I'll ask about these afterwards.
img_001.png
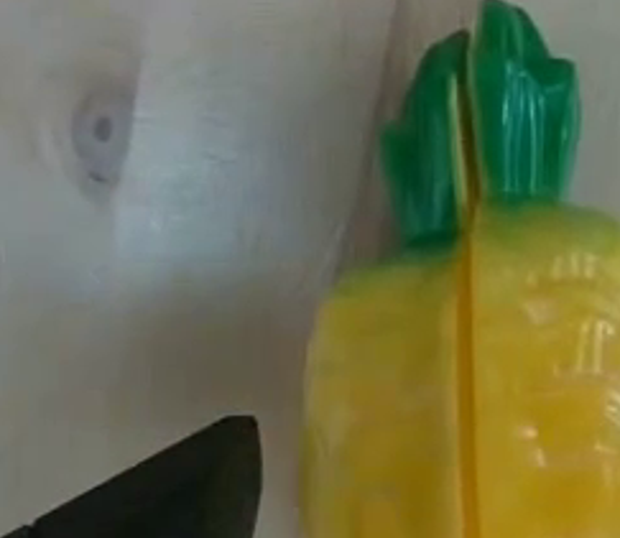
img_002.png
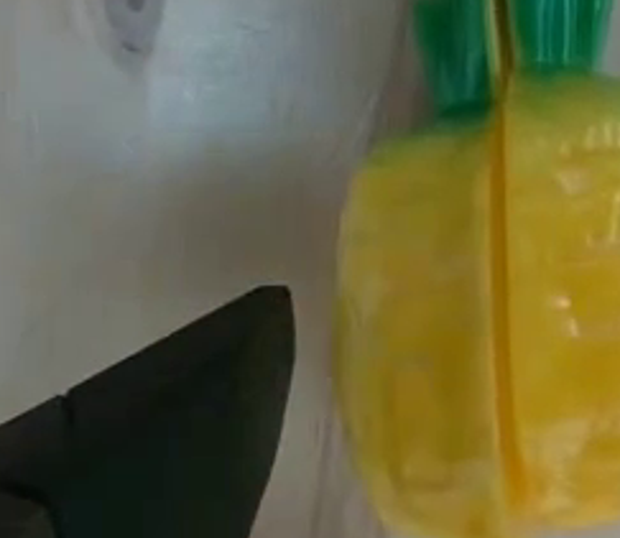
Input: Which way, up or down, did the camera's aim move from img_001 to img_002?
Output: down
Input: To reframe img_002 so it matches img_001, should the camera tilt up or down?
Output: up
